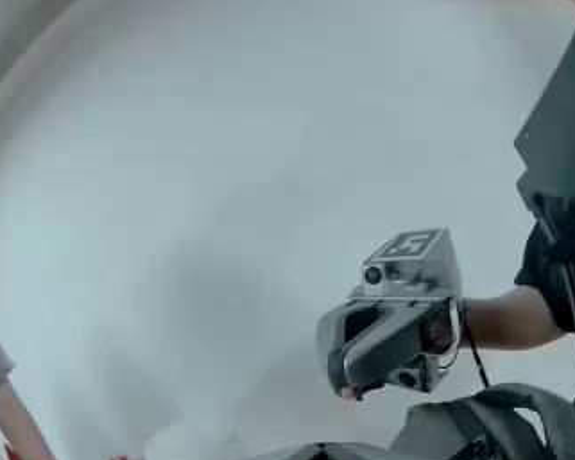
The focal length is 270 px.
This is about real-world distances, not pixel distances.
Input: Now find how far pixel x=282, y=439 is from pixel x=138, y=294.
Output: In the real scene, pixel x=138, y=294 and pixel x=282, y=439 are separated by 51.3 cm, point to point.
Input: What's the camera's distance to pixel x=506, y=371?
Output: The photo places pixel x=506, y=371 at a depth of 42.0 cm.
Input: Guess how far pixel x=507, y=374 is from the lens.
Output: From the look of it, pixel x=507, y=374 is 41.6 cm from the camera.
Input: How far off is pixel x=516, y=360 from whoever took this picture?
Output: Pixel x=516, y=360 is at a depth of 42.0 cm.
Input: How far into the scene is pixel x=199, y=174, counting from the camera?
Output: In this image, the depth of pixel x=199, y=174 is roughly 70.1 cm.
